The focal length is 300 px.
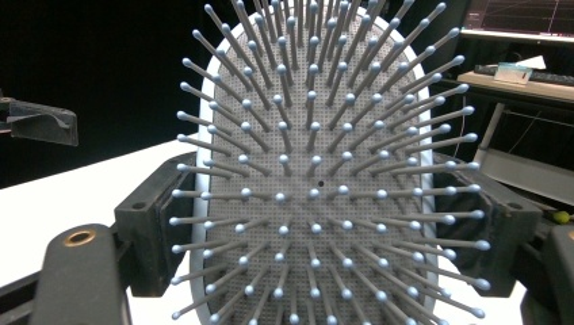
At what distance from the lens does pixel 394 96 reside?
0.091 m

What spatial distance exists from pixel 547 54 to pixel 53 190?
1.721 m

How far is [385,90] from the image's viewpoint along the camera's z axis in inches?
3.53

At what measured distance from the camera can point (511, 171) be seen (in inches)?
55.28

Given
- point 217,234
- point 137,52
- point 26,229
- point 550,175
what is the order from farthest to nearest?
1. point 550,175
2. point 137,52
3. point 26,229
4. point 217,234

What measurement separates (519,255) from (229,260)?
0.075m

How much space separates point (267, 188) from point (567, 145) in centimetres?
173.5

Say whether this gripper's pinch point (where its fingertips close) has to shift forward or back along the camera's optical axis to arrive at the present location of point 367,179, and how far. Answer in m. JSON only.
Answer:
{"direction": "back", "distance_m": 0.023}

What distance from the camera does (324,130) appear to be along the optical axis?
9.0 cm

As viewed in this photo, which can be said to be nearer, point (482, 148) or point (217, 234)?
point (217, 234)

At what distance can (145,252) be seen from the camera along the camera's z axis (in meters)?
0.069

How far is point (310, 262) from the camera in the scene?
0.084 m

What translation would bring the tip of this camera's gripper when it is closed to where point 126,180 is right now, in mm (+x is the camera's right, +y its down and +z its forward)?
(-234, 20, 301)

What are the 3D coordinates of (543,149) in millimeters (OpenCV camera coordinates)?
(1181, -58, 1342)

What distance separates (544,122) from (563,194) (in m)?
0.335

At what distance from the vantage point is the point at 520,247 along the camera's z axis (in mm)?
68

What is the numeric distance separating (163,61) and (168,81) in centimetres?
8.5

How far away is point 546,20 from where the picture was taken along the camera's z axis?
116.7 cm

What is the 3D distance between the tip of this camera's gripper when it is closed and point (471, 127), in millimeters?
1628

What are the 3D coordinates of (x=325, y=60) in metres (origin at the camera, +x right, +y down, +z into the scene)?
(0.012, -0.032, 0.092)

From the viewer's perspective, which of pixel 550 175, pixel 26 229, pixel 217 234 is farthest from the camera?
pixel 550 175

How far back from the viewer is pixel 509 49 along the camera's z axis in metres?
1.362

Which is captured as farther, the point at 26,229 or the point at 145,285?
the point at 26,229

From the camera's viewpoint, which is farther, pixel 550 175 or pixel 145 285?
pixel 550 175

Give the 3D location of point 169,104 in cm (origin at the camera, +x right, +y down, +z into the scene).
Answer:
(-49.6, -24.4, 124.9)

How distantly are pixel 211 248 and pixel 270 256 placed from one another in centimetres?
1.7

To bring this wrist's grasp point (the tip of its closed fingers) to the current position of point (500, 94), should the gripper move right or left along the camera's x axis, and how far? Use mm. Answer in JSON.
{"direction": "right", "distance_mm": 633}
